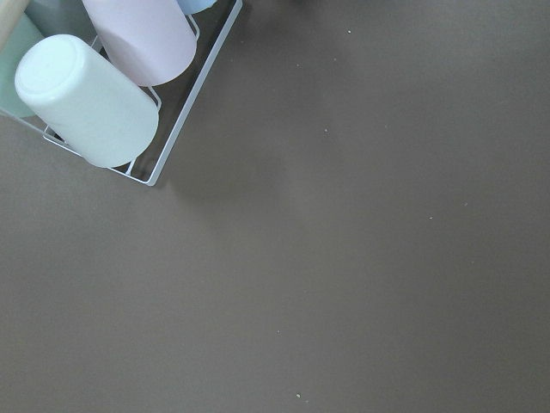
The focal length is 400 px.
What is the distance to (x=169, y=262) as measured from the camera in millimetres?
401

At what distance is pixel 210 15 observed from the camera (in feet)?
1.43

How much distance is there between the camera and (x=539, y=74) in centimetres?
39.5

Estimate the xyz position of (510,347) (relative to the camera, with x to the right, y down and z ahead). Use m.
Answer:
(0.211, 0.124, 0.357)

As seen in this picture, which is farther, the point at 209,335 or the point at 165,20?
the point at 209,335

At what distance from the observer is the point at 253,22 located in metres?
0.43

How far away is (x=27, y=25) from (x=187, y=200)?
19.6cm

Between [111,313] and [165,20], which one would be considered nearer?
[165,20]

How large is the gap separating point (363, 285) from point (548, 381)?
180 millimetres

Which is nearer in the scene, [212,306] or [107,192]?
[212,306]

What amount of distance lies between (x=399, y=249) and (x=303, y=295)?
0.10 m

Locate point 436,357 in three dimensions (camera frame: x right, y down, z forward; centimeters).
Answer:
(14.7, 13.5, 36.2)

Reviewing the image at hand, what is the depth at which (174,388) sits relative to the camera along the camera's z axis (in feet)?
1.25

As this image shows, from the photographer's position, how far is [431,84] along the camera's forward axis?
0.40 meters

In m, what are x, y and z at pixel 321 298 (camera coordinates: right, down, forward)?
(0.044, 0.085, 0.381)

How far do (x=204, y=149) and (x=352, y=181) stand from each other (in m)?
0.16

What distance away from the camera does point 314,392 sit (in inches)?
14.49

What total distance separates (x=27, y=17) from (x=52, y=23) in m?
0.02

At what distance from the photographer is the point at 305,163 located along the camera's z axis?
40.4cm

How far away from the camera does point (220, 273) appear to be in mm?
394

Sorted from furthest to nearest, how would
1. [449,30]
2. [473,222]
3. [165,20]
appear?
[449,30]
[473,222]
[165,20]

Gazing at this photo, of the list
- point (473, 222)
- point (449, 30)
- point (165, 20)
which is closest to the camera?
point (165, 20)

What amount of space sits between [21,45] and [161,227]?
19.5 centimetres
